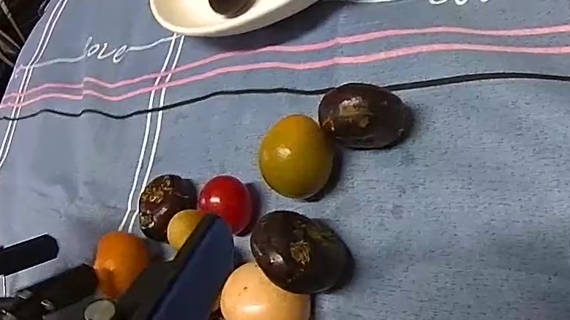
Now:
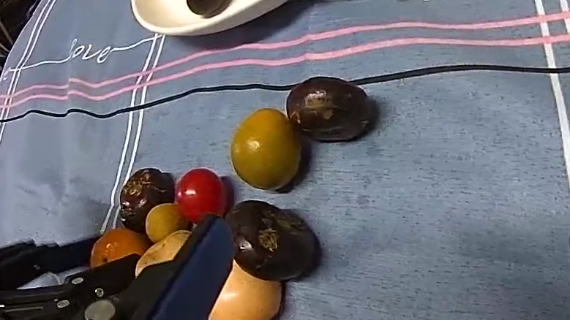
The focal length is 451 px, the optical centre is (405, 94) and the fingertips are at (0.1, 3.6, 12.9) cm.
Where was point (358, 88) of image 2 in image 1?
[394, 95]
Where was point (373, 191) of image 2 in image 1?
[408, 201]
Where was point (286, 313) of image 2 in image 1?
out of view
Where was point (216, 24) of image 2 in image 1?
[239, 25]
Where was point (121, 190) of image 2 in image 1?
[139, 196]
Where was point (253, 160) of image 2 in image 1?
[283, 168]
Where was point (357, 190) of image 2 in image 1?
[391, 200]
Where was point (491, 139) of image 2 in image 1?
[530, 149]
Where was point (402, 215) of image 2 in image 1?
[438, 226]
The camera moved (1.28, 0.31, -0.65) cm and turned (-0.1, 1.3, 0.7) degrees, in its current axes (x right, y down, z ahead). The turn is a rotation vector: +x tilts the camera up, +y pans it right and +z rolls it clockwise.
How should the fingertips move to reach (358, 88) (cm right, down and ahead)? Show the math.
Same point in image 1: (394, 95)
Lens distortion: small
Corrected for the turn = (394, 95) rotated by (0.1, -1.3, -0.7) degrees = (384, 94)
Shift in x = 384 - 358 = 26 px
Pixels from centre = 384 - 405 = -21 px
Depth = (focal length × move right - pixels from centre × move ahead) / shift = (451 × 1.28 - (-21) × (-0.65)) / 26 = (577.28 - 13.65) / 26 = 563.63 / 26 = 21.7 cm
Right of the camera = (x - centre x) × depth / focal length = (358 - 405) × 21.7 / 451 = -2.3 cm
Down from the camera = (y - centre y) × depth / focal length = (88 - 94) × 21.7 / 451 = -0.3 cm
From the fingertips = (right, down, depth) - fingertips = (-2.3, -0.3, 21.7) - (0.1, 3.6, 12.9) = (-2.4, -3.9, 8.8) cm
Would closing now pinch that exact spot? no
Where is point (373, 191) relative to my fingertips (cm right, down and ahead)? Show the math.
Same point in image 1: (408, 201)
Lens distortion: small
Corrected for the turn = (408, 201) rotated by (0.1, -1.3, -0.7) degrees = (399, 200)
Shift in x = 399 - 373 = 26 px
Pixels from centre = 399 - 405 = -6 px
Depth = (focal length × move right - pixels from centre × move ahead) / shift = (451 × 1.28 - (-6) × (-0.65)) / 26 = (577.28 - 3.9) / 26 = 573.38 / 26 = 22.1 cm
Right of the camera = (x - centre x) × depth / focal length = (373 - 405) × 22.1 / 451 = -1.6 cm
Down from the camera = (y - centre y) × depth / focal length = (191 - 94) × 22.1 / 451 = 4.8 cm
From the fingertips = (right, down, depth) - fingertips = (-1.6, 4.8, 22.1) - (0.1, 3.6, 12.9) = (-1.7, 1.2, 9.2) cm
Would closing now pinch that exact spot? no
